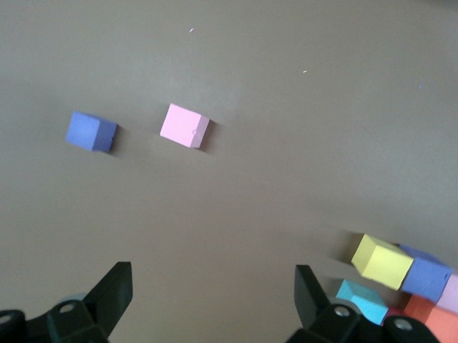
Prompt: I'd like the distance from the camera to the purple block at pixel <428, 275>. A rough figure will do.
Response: Roughly 453 millimeters

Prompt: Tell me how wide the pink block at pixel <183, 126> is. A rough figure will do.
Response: Roughly 75 millimeters

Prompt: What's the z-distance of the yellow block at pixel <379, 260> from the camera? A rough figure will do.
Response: Roughly 458 millimeters

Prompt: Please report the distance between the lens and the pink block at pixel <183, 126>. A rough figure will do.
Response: Roughly 482 millimeters

